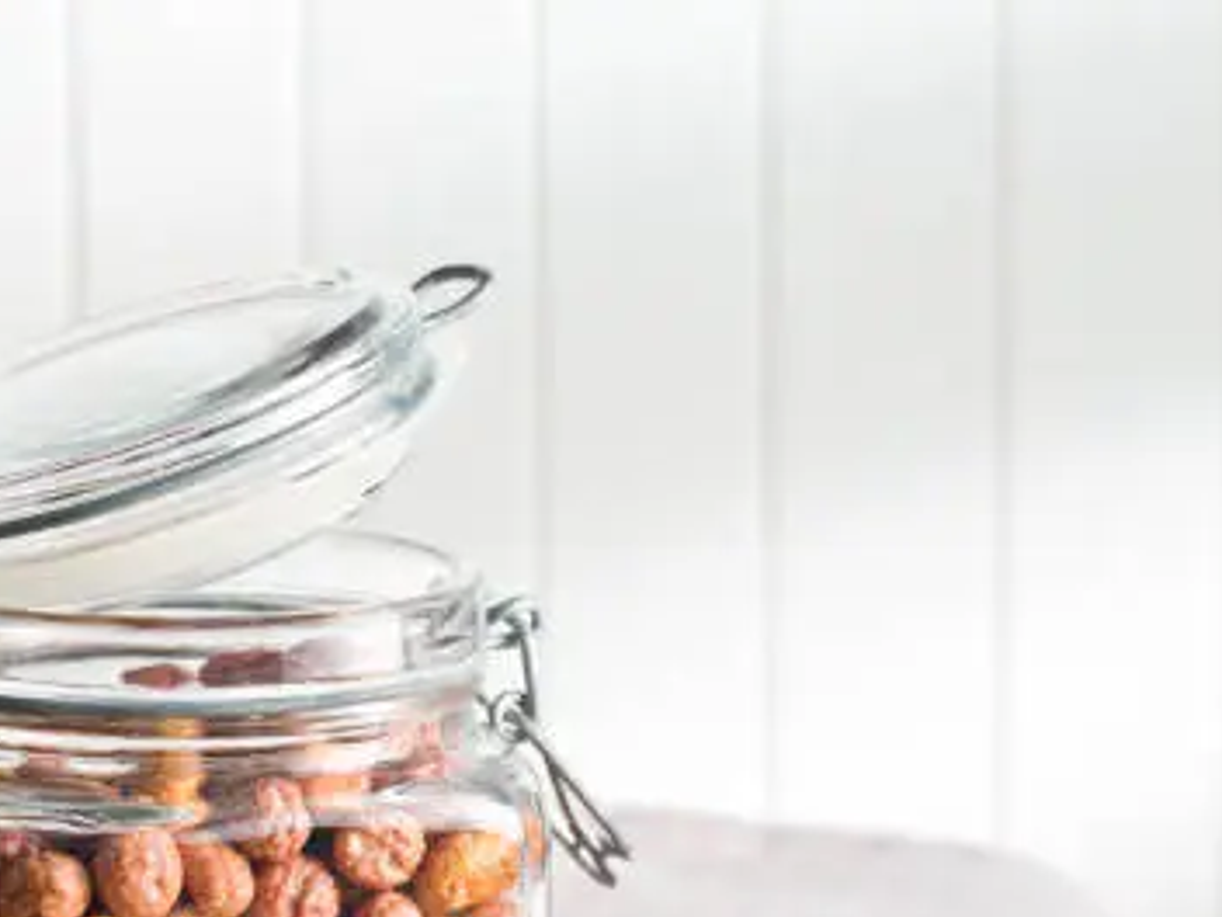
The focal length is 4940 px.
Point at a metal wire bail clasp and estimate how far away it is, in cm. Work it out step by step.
Location: (525, 734)
Endpoints: (491, 606), (602, 884)
Size in the image = √((602 - 491)² + (884 - 606)²) = 299 px
True size ≈ 4.8 cm
Depth = focal length · true size / size in the image = 4940 · 4.8 / 299 = 79.3 cm
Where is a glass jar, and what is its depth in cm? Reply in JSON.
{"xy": [175, 828], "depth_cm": 71.1}
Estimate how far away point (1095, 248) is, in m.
1.090
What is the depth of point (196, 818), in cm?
71.3
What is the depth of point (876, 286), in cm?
108.9
